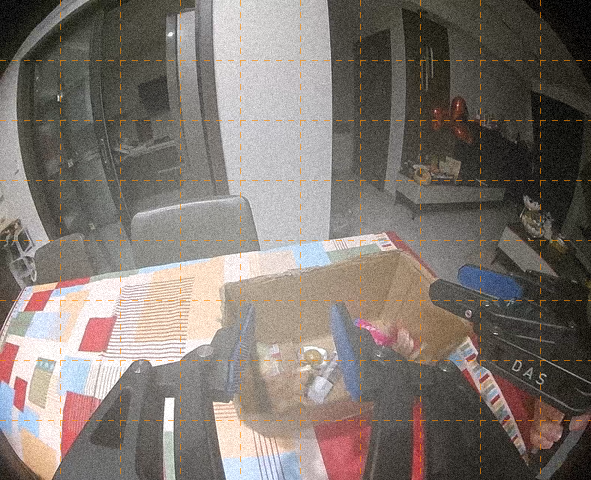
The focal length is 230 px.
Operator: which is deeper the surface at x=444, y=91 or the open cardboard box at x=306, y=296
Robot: The surface at x=444, y=91.
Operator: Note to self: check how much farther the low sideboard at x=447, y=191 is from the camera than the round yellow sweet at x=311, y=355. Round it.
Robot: Approximately 162 centimeters.
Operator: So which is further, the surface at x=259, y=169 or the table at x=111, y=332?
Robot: The surface at x=259, y=169.
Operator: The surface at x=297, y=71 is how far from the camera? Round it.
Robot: Approximately 87 centimeters.
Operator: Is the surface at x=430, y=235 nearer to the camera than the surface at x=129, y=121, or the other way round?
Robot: The surface at x=430, y=235.
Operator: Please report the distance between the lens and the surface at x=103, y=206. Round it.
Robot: Approximately 112 centimeters.
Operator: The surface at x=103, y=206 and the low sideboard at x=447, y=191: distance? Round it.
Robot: Approximately 303 centimeters.
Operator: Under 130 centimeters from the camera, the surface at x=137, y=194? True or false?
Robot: False.
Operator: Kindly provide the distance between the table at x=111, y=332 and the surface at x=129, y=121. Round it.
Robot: Approximately 372 centimeters.
